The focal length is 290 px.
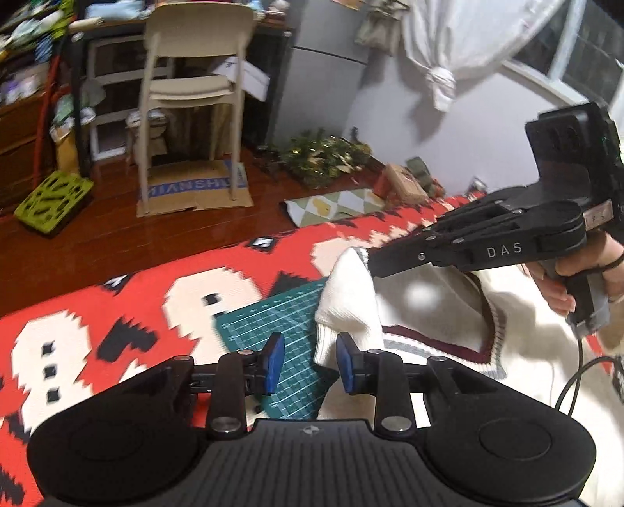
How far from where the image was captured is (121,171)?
3.613ft

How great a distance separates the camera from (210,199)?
1082 mm

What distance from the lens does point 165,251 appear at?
2.859 ft

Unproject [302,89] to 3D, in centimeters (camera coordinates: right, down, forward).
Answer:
(-5.5, -91.3, 125.2)

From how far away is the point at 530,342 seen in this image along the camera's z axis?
9.22 inches

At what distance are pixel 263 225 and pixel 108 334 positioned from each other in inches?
37.15

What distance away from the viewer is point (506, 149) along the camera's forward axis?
102.7 centimetres

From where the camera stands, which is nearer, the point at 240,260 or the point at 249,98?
the point at 240,260

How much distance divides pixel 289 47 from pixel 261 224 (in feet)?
2.835

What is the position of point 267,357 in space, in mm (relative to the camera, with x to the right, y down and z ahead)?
(-18, 34, 111)

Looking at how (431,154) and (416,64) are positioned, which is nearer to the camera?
(416,64)

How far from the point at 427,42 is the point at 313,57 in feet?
1.882

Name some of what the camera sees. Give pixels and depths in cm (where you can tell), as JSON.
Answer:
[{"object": "green cutting mat", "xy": [273, 332]}, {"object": "cream knitted V-neck sweater vest", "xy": [437, 312], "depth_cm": 22.2}]

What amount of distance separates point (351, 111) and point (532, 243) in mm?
1808

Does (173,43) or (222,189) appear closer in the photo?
(173,43)

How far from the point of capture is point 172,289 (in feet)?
0.634

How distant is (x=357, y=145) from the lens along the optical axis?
1.598 m

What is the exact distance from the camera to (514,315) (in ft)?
0.765
